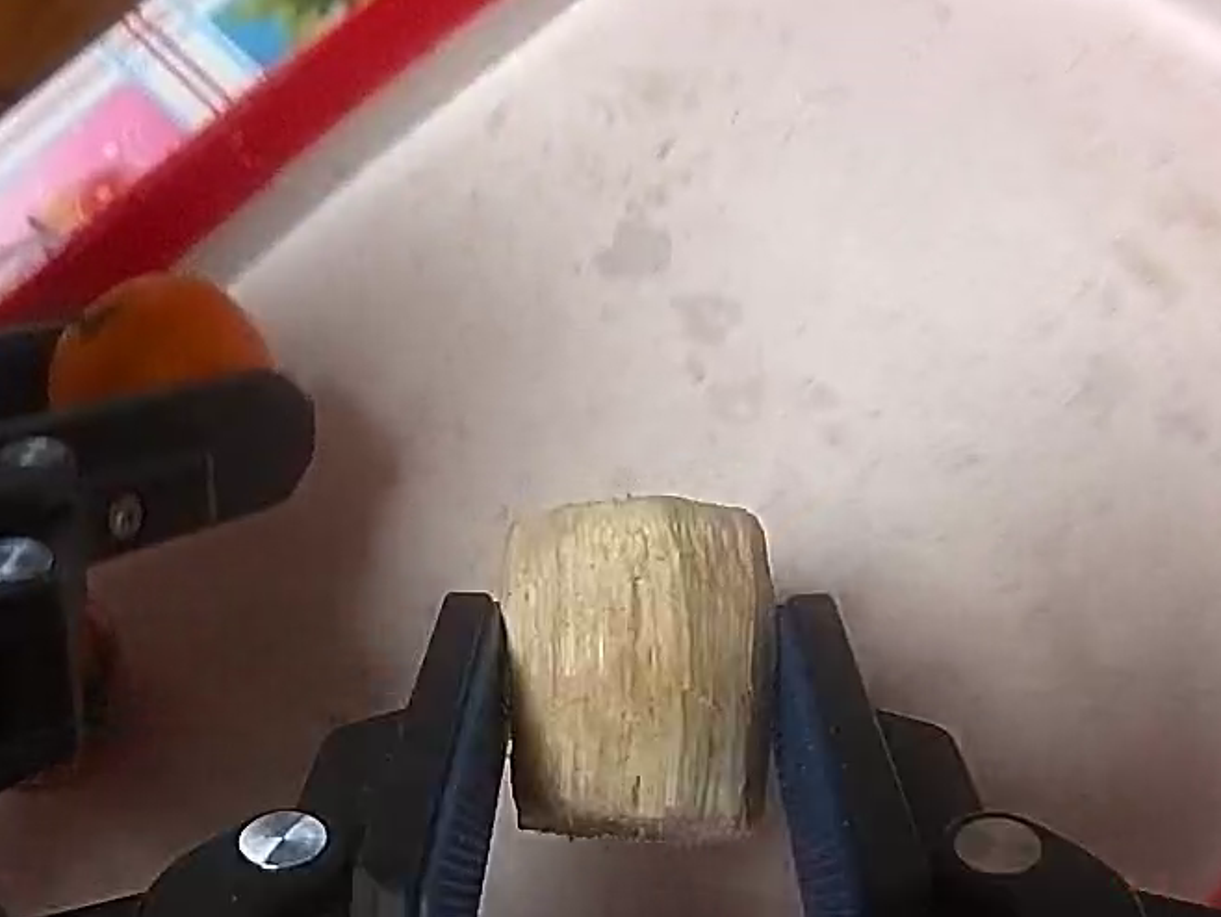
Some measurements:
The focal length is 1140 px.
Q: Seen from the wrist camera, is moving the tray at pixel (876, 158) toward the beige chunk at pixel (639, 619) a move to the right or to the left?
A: left
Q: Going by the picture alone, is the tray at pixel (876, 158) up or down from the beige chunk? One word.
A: up
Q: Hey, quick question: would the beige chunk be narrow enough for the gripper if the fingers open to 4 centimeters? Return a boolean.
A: true
